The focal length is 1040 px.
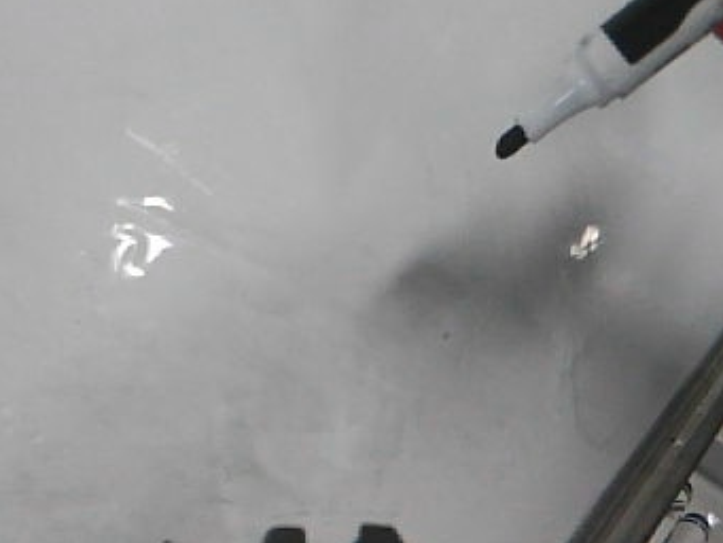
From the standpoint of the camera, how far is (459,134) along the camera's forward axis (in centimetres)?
28.9

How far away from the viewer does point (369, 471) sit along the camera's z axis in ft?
0.794

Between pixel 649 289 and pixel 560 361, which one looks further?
pixel 649 289

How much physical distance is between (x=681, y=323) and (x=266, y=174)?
0.621 feet

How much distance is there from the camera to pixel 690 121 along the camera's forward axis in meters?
0.393

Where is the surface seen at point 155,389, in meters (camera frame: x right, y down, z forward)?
(-0.040, 0.023, 0.203)

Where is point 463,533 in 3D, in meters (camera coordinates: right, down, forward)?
(0.026, 0.066, 0.261)

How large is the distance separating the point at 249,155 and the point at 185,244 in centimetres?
2.9

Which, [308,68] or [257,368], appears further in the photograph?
[308,68]

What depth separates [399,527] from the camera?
245 millimetres

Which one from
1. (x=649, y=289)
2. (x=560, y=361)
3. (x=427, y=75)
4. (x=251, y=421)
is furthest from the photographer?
(x=649, y=289)

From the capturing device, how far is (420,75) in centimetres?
28.0

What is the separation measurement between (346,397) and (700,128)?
22.2 cm

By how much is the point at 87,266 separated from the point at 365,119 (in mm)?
91

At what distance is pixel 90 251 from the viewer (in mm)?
198

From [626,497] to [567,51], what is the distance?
0.459 feet

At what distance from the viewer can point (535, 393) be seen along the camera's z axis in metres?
0.294

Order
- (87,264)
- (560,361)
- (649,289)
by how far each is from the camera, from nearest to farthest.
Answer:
1. (87,264)
2. (560,361)
3. (649,289)

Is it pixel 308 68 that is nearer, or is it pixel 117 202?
pixel 117 202

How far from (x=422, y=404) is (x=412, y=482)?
0.066 feet

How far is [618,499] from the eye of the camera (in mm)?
312

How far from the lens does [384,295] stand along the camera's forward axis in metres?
0.256

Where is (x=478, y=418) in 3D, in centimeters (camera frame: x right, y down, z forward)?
(3.1, 3.9, 27.4)
